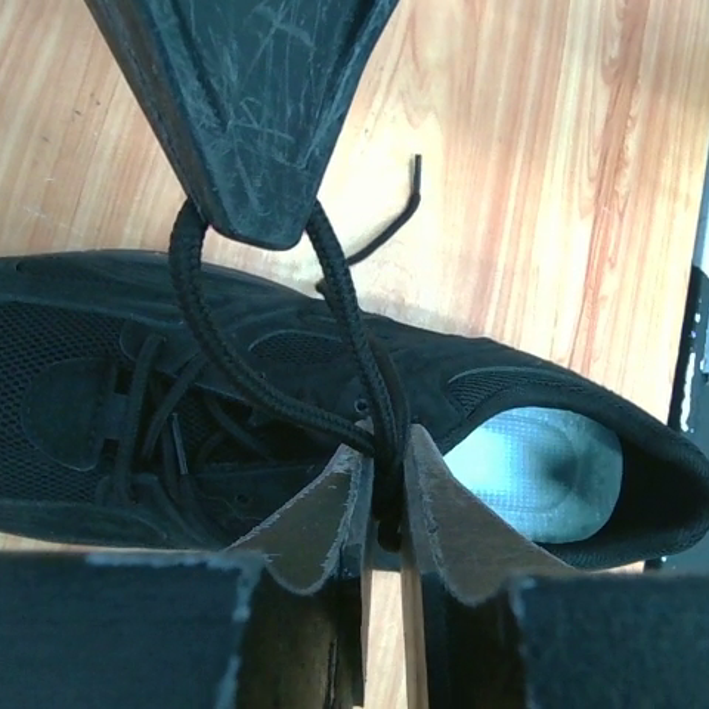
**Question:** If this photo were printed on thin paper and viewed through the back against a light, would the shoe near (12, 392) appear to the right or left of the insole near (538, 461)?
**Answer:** right

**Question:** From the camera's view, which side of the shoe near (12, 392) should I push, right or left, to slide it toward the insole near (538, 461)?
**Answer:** left

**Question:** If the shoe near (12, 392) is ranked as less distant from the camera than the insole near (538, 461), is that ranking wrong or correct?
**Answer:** correct

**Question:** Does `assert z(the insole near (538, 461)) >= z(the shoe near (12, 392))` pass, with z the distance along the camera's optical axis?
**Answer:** yes

